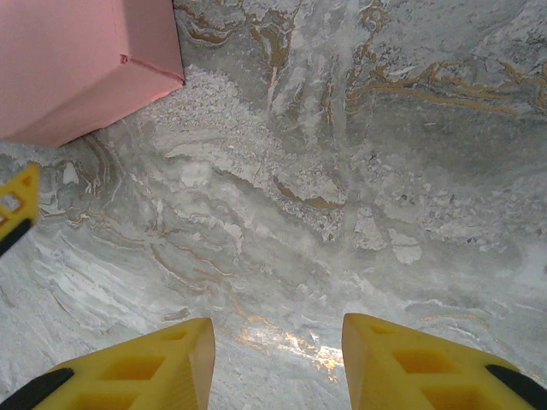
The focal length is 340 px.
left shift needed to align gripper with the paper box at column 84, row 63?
yes
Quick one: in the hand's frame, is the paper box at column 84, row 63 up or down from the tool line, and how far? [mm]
up 65
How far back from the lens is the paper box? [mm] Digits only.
181
